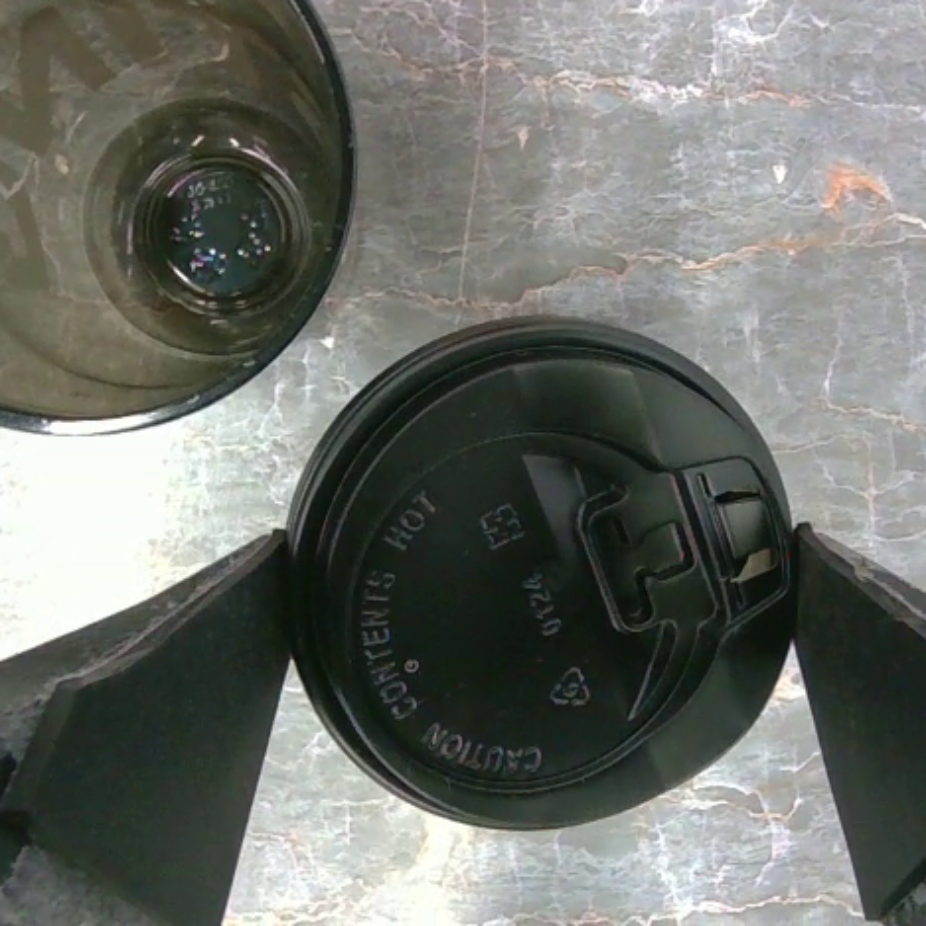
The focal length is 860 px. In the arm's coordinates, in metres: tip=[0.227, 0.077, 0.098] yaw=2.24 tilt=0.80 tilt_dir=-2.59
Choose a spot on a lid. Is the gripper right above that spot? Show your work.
Lid: at (545, 569)
Going straight down, the gripper lands at: (541, 550)
Gap right in the image: about -0.001 m
Gap up in the image: about 0.001 m
Image right, in the arm's axes = (cos(yaw), sin(yaw)) = (cos(2.24), sin(2.24)) = (-0.620, 0.784)
Image up, in the arm's axes = (-sin(yaw), cos(yaw)) = (-0.784, -0.620)
Move = gap right * image right + gap up * image up = -0.001 * (-0.620, 0.784) + 0.001 * (-0.784, -0.620) = (0.000, -0.001) m
New position = tip + move = (0.227, 0.077) + (0.000, -0.001) = (0.227, 0.076) m
Length of the move = sqrt(0.000^2 + (-0.001)^2) = 0.001 m
Lined up (within 0.02 m)? 0.001 < 0.02, so yes
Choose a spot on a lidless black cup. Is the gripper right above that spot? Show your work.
Lidless black cup: at (52, 151)
Going straight down, the gripper lands at: (541, 550)
Gap right in the image: about -0.103 m
Gap up in the image: about 0.080 m
Image right, in the arm's axes = (cos(yaw), sin(yaw)) = (cos(2.24), sin(2.24)) = (-0.620, 0.784)
Image up, in the arm's axes = (-sin(yaw), cos(yaw)) = (-0.784, -0.620)
Move = gap right * image right + gap up * image up = -0.103 * (-0.620, 0.784) + 0.080 * (-0.784, -0.620) = (0.001, -0.130) m
New position = tip + move = (0.227, 0.077) + (0.001, -0.130) = (0.228, -0.053) m
Length of the move = sqrt(0.001^2 + (-0.130)^2) = 0.130 m
Lined up (within 0.02 m)? 0.130 >= 0.02, so no
